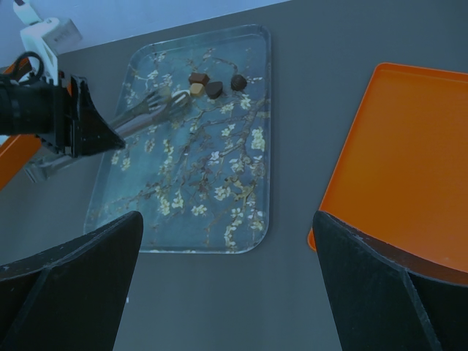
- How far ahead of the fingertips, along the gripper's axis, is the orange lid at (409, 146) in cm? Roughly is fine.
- 21 centimeters.
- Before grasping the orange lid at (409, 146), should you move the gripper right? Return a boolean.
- True
